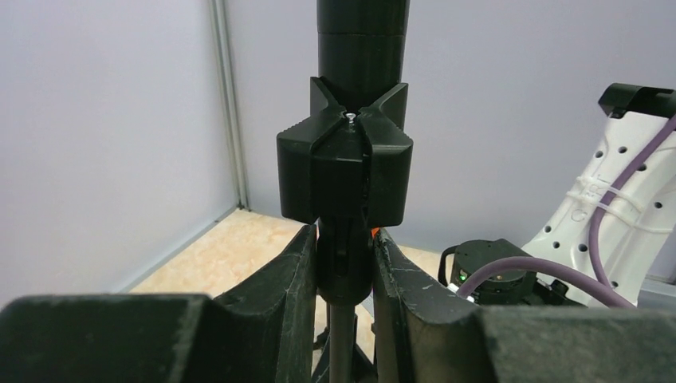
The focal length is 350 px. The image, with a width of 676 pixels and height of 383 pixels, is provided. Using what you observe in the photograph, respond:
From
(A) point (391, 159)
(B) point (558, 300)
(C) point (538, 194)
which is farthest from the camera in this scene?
(C) point (538, 194)

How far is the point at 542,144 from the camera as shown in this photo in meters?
0.662

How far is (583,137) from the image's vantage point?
630 mm

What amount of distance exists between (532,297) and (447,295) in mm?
272

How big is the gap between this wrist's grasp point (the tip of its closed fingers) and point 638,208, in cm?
31.4

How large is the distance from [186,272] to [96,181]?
239mm

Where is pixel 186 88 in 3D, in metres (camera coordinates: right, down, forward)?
(-0.336, -0.220, 0.734)

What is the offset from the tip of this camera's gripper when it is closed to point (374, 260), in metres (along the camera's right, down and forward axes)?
(0.011, 0.005, -0.029)

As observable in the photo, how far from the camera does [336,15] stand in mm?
118

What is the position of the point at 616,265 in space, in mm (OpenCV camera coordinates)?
(299, 81, 372)

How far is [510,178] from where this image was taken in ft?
2.333

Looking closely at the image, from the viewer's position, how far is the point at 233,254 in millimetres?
758

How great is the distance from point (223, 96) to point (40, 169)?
0.425 m

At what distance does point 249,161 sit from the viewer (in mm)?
935

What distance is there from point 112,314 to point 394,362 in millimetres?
60

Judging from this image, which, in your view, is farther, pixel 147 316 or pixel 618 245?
pixel 618 245

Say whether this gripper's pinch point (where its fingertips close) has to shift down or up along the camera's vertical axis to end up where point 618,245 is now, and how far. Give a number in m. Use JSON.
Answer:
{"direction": "down", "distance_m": 0.036}

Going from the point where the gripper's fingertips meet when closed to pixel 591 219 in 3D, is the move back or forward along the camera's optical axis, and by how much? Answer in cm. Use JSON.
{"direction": "forward", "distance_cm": 16.6}

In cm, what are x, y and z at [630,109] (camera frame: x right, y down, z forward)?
(27.4, -7.8, 32.5)

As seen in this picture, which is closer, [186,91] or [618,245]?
[618,245]

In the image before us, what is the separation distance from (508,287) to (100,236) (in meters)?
0.667

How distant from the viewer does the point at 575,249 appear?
316 millimetres

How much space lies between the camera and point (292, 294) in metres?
0.078

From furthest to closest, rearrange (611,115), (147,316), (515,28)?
(515,28) > (611,115) > (147,316)

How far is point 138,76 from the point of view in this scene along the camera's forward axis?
2.035 ft

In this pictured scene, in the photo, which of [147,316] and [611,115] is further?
[611,115]

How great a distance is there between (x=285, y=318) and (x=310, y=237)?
6.0cm
